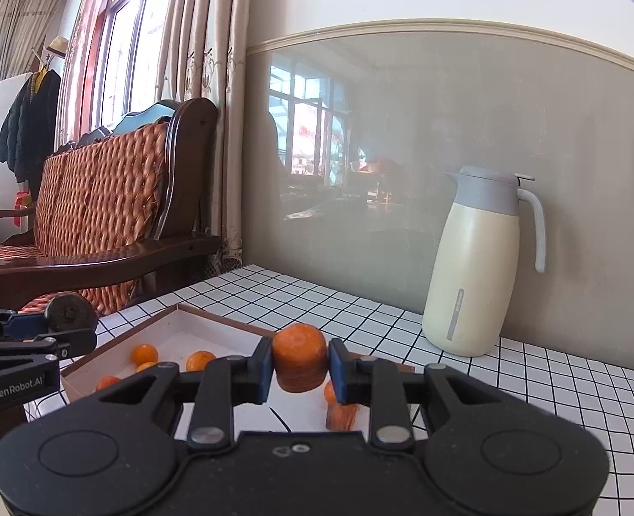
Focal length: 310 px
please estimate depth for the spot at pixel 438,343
17.4in.
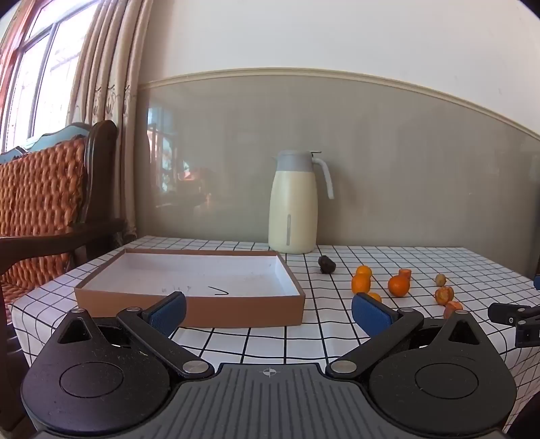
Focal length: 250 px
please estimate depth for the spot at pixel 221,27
27.4in.
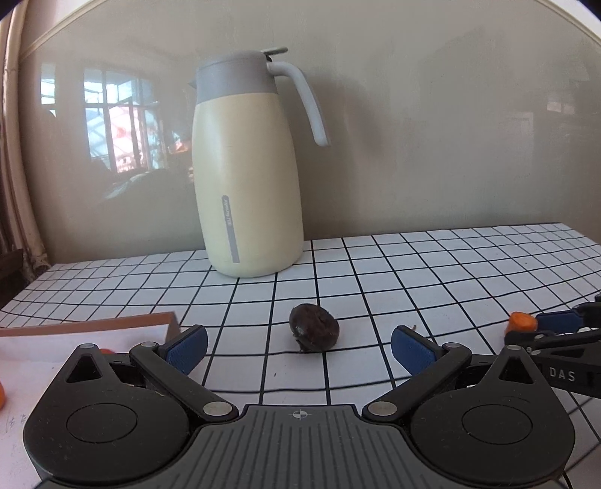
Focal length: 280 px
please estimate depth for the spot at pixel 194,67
14.0in.
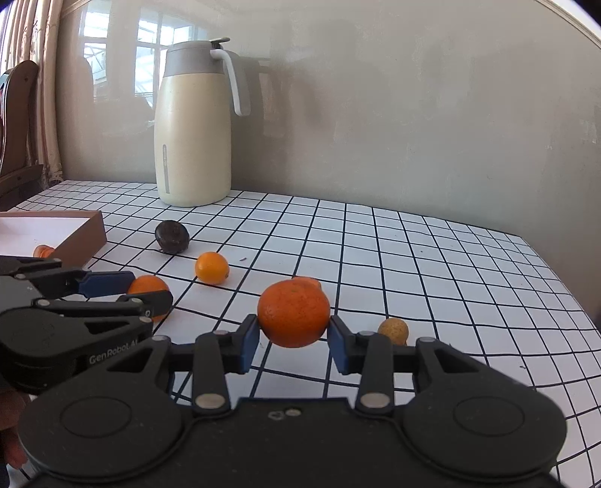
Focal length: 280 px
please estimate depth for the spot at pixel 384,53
14.7in.
